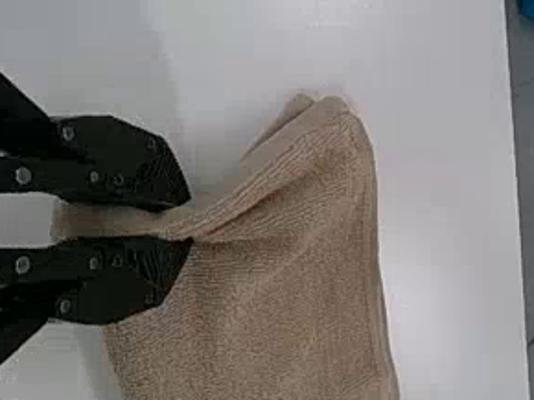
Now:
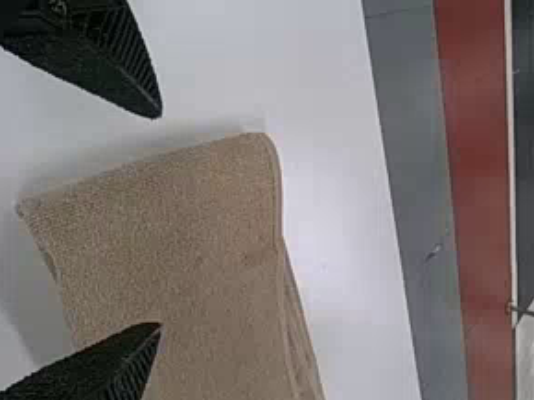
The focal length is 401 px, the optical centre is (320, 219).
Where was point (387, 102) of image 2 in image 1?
hidden
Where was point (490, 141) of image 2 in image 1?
out of view
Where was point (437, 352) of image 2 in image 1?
out of view
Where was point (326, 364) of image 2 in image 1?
out of view
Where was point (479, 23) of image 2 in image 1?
out of view
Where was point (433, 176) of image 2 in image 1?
out of view
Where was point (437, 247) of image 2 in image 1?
out of view
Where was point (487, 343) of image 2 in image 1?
out of view
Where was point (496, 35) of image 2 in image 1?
out of view
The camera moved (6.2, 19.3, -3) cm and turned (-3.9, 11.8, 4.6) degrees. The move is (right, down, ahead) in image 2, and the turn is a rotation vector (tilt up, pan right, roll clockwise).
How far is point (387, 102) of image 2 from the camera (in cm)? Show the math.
In image 1: hidden, so can't triangulate
Depth by eye ≈ 176.7 cm
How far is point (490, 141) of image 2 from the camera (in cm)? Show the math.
In image 1: out of view, so can't triangulate
Depth by eye ≈ 259.2 cm
